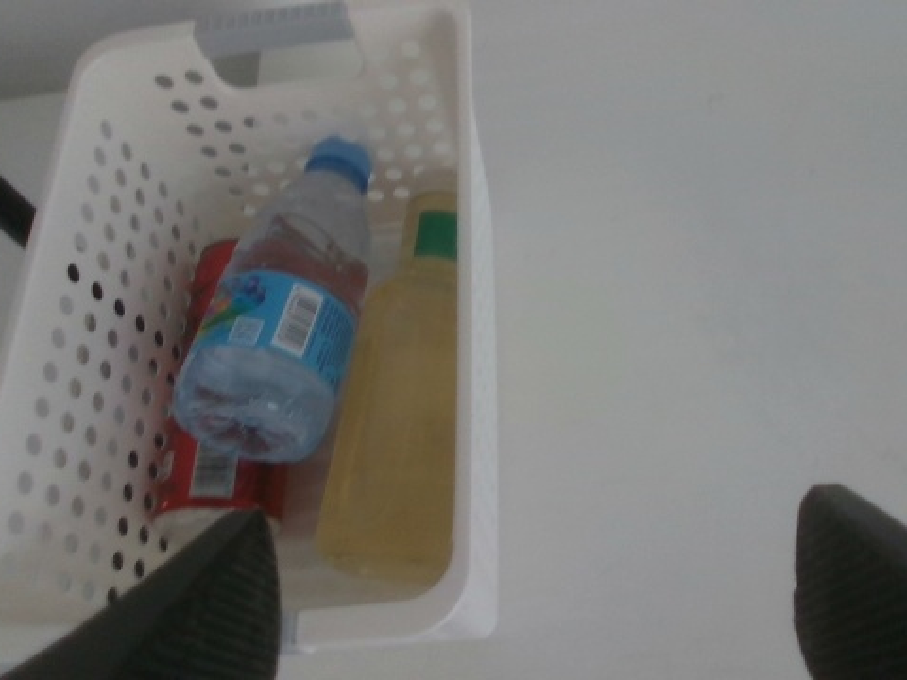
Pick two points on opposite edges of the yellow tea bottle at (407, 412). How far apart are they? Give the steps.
Actual span ≈ 19.1 cm
Opposite edges: (377, 579), (447, 192)
Span in the image = √((447 − 377)² + (579 − 192)²) = 393 px
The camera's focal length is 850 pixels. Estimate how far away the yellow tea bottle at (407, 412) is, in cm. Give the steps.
Depth = focal length × actual span / span in the image = 850 × 19.1 / 393 = 41.3 cm
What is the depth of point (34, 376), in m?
0.335
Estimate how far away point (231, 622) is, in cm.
10.0
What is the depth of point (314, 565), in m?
0.410
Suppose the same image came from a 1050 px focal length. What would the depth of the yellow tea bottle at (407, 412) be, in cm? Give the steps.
Depth = focal length × actual span / span in the image = 1050 × 19.1 / 393 = 51.0 cm
